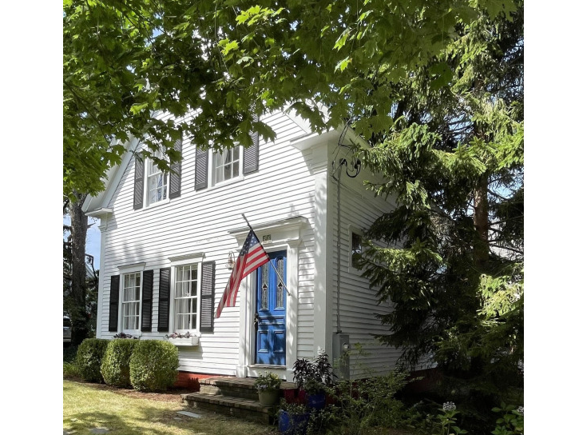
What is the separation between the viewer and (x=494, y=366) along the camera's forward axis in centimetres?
653

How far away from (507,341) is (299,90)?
4144 millimetres

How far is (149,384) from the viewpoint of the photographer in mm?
9421

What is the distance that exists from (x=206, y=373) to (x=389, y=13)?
311 inches

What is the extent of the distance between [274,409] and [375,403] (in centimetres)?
167

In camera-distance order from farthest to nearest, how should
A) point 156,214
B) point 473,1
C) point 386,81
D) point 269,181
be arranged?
point 156,214 → point 269,181 → point 386,81 → point 473,1

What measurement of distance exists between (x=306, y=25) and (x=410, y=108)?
14.3 feet

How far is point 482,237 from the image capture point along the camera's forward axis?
7753mm

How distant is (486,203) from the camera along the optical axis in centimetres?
801

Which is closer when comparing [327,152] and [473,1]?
[473,1]

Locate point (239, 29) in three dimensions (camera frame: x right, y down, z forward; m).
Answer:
(-0.44, -1.67, 4.60)

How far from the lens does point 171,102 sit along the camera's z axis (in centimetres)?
524

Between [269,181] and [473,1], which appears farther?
[269,181]

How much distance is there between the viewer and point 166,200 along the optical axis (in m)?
11.1

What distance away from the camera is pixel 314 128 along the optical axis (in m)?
5.00

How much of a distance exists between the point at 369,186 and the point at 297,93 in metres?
3.62

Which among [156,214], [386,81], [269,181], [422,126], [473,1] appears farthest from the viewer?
[156,214]

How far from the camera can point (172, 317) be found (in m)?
10.3

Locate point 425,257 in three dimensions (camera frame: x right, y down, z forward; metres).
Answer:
(1.88, 0.55, 7.11)

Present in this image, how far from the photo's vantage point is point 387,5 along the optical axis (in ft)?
9.88

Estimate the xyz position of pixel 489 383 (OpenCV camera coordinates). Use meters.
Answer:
(2.56, 2.11, 6.50)

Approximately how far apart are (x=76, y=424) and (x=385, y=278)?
184 inches

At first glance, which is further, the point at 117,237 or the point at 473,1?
the point at 117,237
